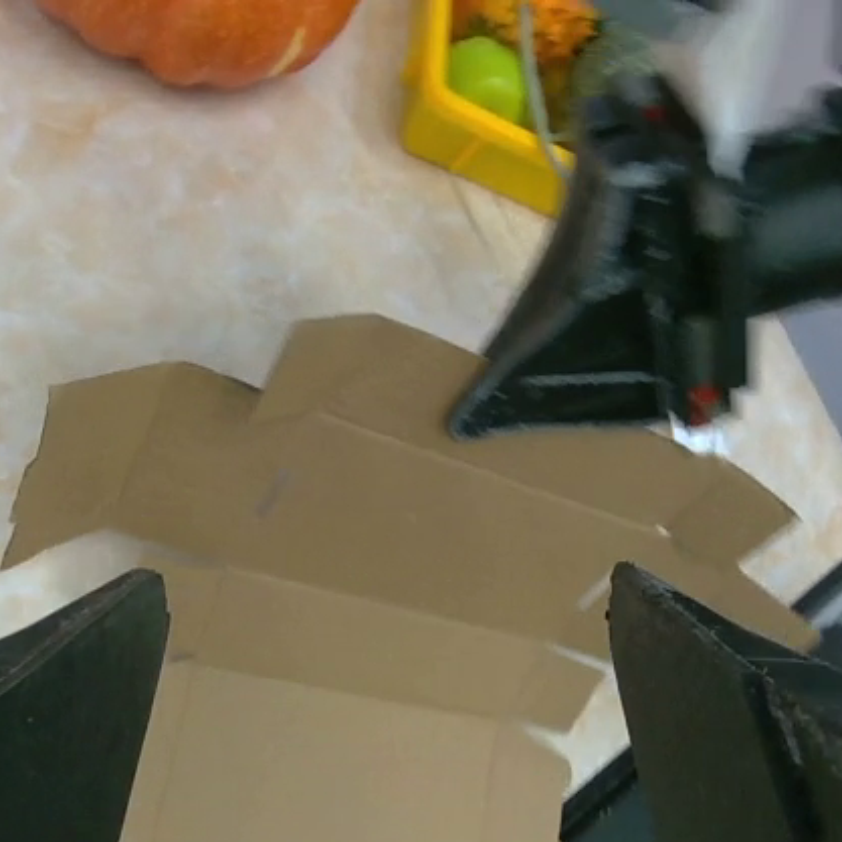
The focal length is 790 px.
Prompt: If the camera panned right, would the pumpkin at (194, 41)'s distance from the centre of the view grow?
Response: Yes.

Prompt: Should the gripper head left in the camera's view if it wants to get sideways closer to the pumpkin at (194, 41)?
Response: Yes.

